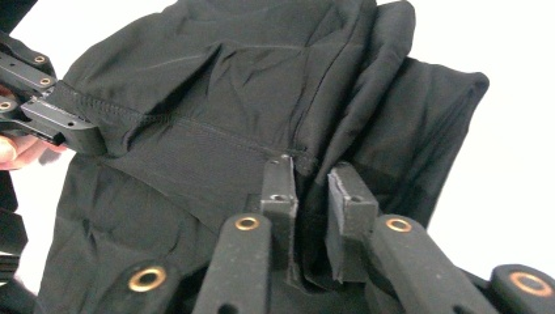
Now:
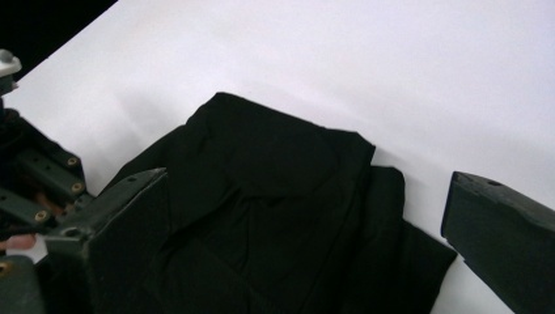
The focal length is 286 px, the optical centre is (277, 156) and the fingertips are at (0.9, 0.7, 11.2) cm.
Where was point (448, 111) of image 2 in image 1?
out of view
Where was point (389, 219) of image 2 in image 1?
[398, 42]
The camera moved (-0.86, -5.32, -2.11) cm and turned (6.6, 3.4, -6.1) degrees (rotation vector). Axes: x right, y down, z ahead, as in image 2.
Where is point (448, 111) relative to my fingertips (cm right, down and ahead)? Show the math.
Same point in image 1: out of view, so can't triangulate
Depth by eye ≈ 17.7 cm
Right of the camera = (x - centre x) * depth / focal length = (448 - 277) * 17.7 / 286 = 10.6 cm
Down from the camera = (y - centre y) * depth / focal length = (111 - 156) * 17.7 / 286 = -2.8 cm
From the fingertips = (right, down, depth) - fingertips = (10.6, -2.8, 17.7) - (0.9, 0.7, 11.2) = (9.7, -3.5, 6.5) cm
Between the fingers? no
